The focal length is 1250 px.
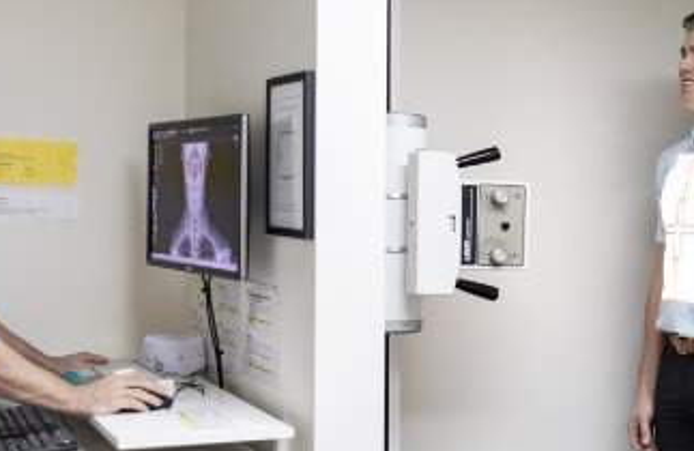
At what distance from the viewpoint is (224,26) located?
9.44 ft

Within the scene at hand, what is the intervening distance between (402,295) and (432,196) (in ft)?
0.71

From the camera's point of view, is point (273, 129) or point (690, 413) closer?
point (273, 129)

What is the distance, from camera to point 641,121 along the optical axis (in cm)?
354

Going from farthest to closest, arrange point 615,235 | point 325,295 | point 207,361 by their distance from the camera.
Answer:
point 615,235 → point 207,361 → point 325,295

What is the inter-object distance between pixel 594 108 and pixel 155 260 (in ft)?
4.38

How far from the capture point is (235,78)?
2.80 meters

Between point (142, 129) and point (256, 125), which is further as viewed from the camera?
point (142, 129)

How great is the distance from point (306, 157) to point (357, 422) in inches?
19.6

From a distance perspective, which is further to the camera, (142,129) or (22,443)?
(142,129)

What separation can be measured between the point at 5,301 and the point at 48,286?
104mm

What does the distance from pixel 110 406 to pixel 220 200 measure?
1.59 ft

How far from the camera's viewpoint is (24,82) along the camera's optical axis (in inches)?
120

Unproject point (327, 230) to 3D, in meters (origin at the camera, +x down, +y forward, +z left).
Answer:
(0.01, 2.32, 0.03)

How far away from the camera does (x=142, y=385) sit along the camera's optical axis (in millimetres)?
2400

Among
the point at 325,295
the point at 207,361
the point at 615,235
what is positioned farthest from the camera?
the point at 615,235

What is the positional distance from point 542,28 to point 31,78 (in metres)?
1.34

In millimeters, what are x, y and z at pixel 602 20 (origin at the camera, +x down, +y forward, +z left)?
(-574, 3508, -717)

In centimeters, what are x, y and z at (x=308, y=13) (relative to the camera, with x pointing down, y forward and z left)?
(-39, 236, 7)

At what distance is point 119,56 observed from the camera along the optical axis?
3139mm

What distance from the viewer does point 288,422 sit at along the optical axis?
96.1 inches

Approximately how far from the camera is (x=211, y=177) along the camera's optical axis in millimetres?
2605

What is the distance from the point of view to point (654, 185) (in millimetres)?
3503
